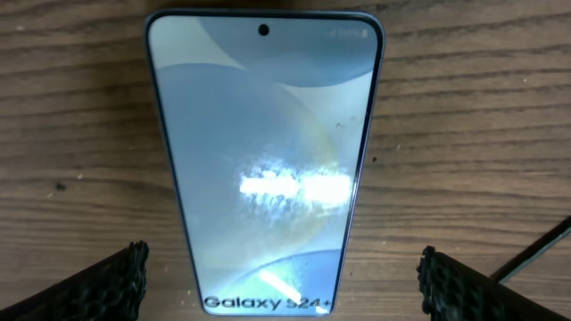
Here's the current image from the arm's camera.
To line the gripper up with the phone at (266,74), it needs to move 0.5 centimetres to the left.
Relative to where the jaws point in the wrist view, the phone is 5.7 centimetres up.
Only counting the approach direction, the phone is forward of the fingertip plane by 2.3 centimetres.
